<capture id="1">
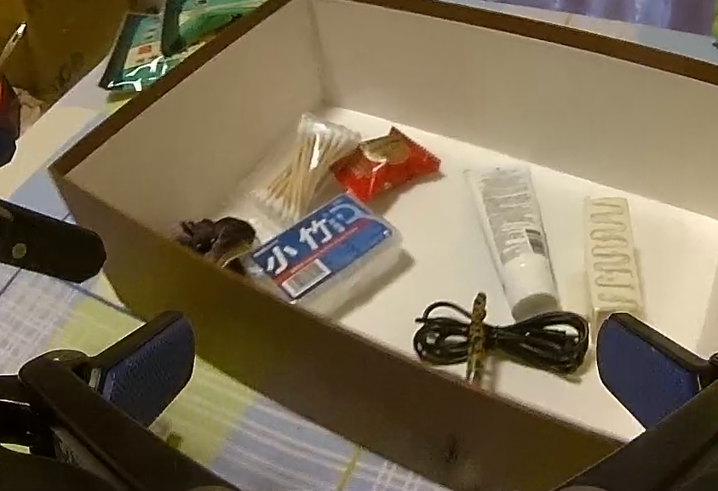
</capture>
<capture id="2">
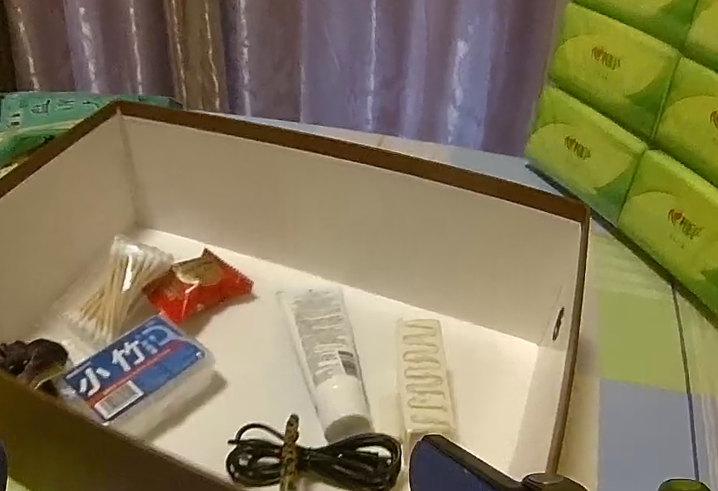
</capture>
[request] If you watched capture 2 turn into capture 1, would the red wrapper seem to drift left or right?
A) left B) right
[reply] B)
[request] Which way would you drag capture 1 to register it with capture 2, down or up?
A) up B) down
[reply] B)
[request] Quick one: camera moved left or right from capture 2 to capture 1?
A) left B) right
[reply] A)
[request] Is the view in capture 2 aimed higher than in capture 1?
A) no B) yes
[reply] B)
